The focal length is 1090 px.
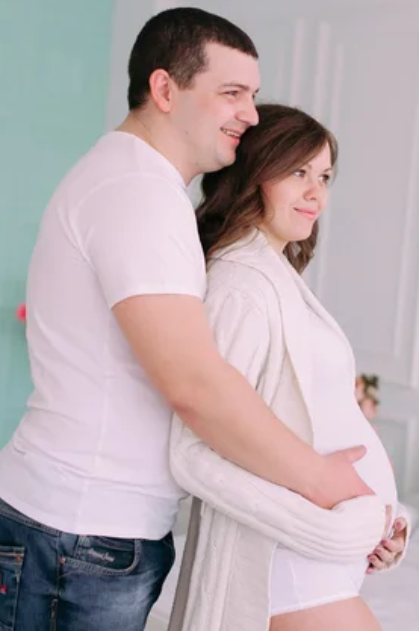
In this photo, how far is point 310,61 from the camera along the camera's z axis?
4.50m

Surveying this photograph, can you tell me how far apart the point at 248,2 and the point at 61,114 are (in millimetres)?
1072

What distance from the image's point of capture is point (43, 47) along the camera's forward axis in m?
5.07

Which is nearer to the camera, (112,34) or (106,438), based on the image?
(106,438)

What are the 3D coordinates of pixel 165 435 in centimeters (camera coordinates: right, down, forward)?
(-6, 16, 148)

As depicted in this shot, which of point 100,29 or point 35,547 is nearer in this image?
point 35,547

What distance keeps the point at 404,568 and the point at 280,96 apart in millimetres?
2247

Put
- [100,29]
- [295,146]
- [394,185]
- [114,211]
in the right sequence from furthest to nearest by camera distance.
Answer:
1. [100,29]
2. [394,185]
3. [295,146]
4. [114,211]

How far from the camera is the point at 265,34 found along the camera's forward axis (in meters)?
4.67

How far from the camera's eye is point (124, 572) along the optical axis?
4.75ft

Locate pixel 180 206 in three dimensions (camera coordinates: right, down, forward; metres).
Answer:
(-0.04, -0.14, 1.40)

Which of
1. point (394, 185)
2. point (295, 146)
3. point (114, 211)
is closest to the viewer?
point (114, 211)

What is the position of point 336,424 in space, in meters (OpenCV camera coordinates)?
(0.18, 0.16, 1.57)

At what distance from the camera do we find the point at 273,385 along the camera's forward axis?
4.88 feet

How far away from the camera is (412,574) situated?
3031 millimetres

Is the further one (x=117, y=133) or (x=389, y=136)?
(x=389, y=136)

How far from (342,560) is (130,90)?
0.72m

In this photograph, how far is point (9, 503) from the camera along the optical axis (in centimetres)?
148

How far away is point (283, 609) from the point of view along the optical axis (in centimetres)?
146

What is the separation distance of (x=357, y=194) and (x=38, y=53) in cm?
175

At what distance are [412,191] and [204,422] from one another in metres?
2.88

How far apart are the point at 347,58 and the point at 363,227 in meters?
0.70

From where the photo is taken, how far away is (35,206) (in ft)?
16.8
